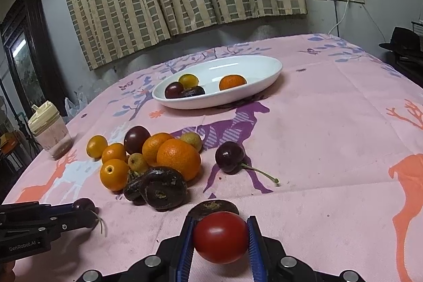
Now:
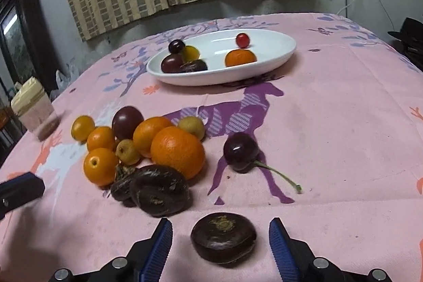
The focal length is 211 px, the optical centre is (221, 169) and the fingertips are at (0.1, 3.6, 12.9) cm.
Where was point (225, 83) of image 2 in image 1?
[220, 105]
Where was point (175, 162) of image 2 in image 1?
[176, 165]
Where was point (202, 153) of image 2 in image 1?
[198, 160]
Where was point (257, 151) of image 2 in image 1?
[243, 155]
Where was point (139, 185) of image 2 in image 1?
[147, 182]
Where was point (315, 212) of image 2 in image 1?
[291, 197]
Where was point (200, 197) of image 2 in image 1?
[197, 194]
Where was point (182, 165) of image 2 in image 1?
[181, 167]
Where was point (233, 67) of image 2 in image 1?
[226, 90]
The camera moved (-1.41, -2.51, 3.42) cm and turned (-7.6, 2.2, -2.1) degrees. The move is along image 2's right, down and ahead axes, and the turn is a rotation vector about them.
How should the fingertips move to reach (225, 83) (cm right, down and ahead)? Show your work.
Match in image 1: (220, 105)
Lens distortion: small
Corrected for the turn = (220, 105) rotated by (7.6, -2.2, 2.1) degrees = (215, 73)
Shift in x = 215 − 225 = -10 px
Pixels from centre = 215 − 221 = -6 px
Depth = (focal length × move right − pixels from centre × move ahead) ÷ shift = (211 × (-1.41) − (-6) × 3.42) ÷ (-10) = (-297.51 − (-20.52)) ÷ (-10) = -276.99 ÷ (-10) = 27.7 cm
Right of the camera ≈ 0.6 cm
Down from the camera ≈ -12.0 cm
Offset = (right, down, depth) − fingertips = (0.6, -12.0, 27.7) − (0.1, 3.6, 12.9) = (0.5, -15.6, 14.8) cm
Between the fingers? no
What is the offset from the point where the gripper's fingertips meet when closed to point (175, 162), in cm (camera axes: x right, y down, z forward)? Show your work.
Match in image 1: (176, 165)
Lens distortion: small
Corrected for the turn = (176, 165) rotated by (7.6, -2.2, 2.1) degrees = (168, 135)
Shift in y = 135 − 162 = -27 px
Pixels from centre = 135 − 169 = -34 px
Depth = (focal length × move down − pixels from centre × move ahead) ÷ shift = (211 × (-2.51) − (-34) × 3.42) ÷ (-27) = (-529.61 − (-116.28)) ÷ (-27) = -413.33 ÷ (-27) = 15.3 cm
Right of the camera = (x − centre x) × depth ÷ focal length = (175 − 221) × 15.3 ÷ 211 = -3.3 cm
Down from the camera = (y − centre y) × depth ÷ focal length = (162 − 169) × 15.3 ÷ 211 = -0.5 cm
Offset = (right, down, depth) − fingertips = (-3.3, -0.5, 15.3) − (0.1, 3.6, 12.9) = (-3.4, -4.1, 2.4) cm
Between the fingers? no
